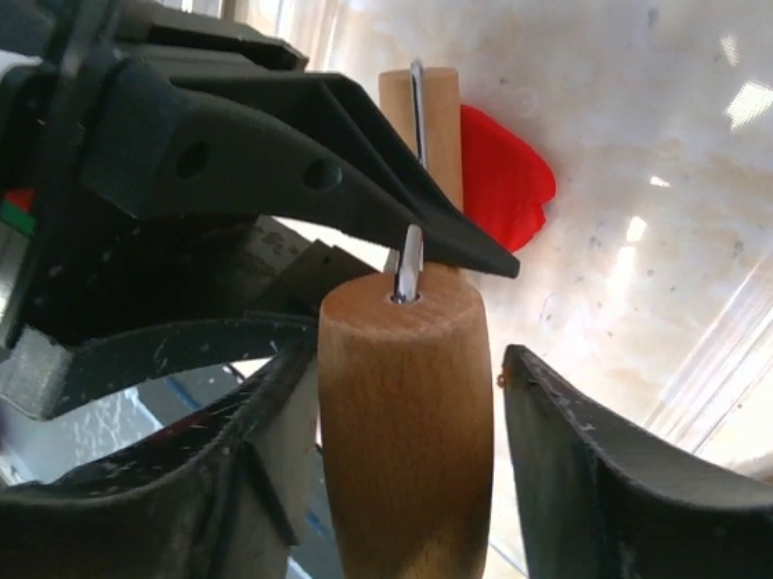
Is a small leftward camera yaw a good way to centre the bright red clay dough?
no
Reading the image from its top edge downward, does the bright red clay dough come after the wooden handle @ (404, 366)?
no
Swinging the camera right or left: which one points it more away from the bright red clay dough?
left
